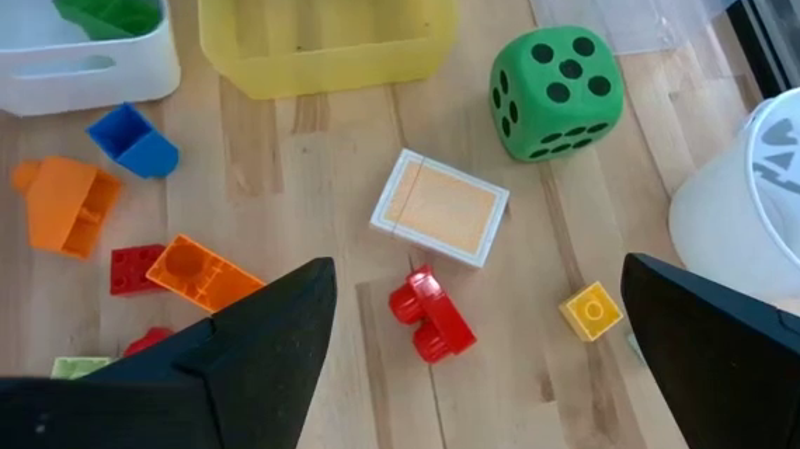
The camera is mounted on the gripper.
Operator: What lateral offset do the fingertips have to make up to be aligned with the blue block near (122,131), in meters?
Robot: 0.234 m to the left.
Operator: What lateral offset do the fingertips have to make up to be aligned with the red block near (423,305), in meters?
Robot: 0.027 m to the left.
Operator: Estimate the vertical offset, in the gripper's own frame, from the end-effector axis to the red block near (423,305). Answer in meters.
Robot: In the gripper's frame, the vertical correction needed to align with the red block near (423,305) is 0.120 m down.
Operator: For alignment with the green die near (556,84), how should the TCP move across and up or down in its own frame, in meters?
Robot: It's 0.066 m to the right and 0.021 m up in the gripper's frame.
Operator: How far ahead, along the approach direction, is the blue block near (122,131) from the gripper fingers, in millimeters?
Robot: Approx. 213 mm.
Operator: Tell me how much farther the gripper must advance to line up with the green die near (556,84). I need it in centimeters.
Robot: I'd say 23.3 cm.
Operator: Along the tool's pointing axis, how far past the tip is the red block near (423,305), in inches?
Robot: Estimated 6.9 in.
